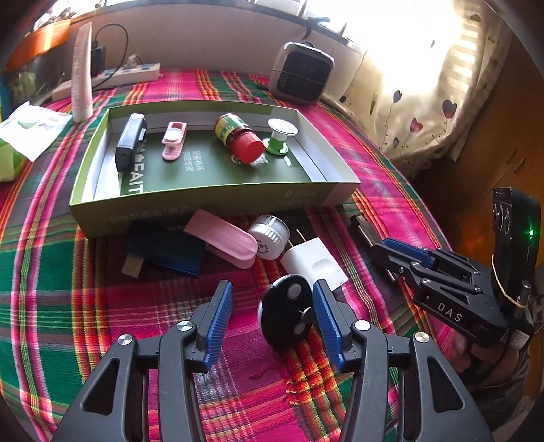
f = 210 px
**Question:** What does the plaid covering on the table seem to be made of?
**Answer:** Woven fabric

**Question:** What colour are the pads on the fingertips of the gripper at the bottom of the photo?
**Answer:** The pads on the fingertips are blue.

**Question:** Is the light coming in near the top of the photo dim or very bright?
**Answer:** It is very bright, with the area by the curtain looking washed out.

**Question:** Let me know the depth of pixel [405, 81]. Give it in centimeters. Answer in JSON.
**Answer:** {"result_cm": 40.8}

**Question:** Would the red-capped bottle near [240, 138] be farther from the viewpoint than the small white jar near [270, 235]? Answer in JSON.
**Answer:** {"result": true}

